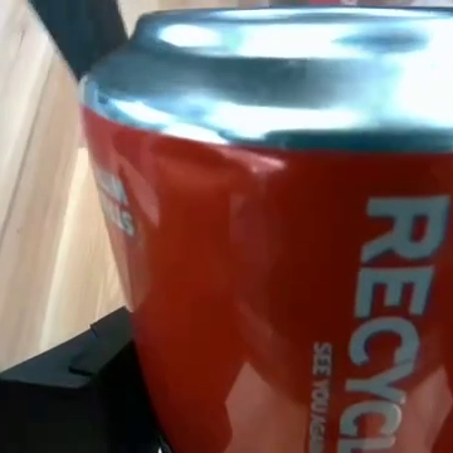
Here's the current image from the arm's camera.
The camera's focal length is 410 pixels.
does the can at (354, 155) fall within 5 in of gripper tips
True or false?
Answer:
true
